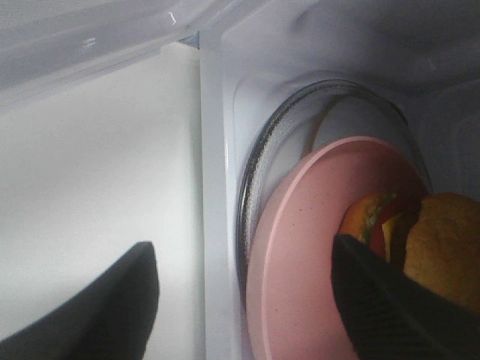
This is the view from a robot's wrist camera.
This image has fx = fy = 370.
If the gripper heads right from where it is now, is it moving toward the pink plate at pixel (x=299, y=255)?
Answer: yes
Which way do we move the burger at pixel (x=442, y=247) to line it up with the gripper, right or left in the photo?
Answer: left
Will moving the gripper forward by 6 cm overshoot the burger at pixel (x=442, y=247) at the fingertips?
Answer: no
